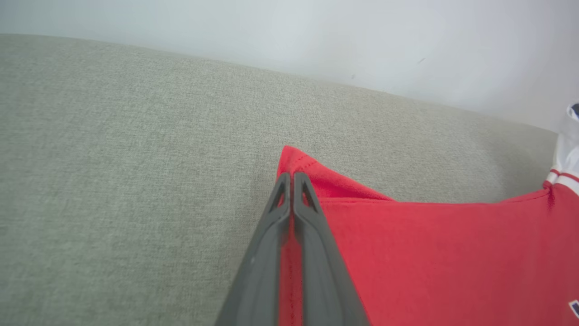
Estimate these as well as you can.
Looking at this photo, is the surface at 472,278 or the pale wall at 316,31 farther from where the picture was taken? the pale wall at 316,31
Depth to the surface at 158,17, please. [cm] around 31.5cm
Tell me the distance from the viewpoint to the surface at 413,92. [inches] around 18.2in
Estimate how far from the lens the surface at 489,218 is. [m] around 0.165m
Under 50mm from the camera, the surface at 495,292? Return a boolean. false
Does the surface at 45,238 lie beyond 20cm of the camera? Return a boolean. false
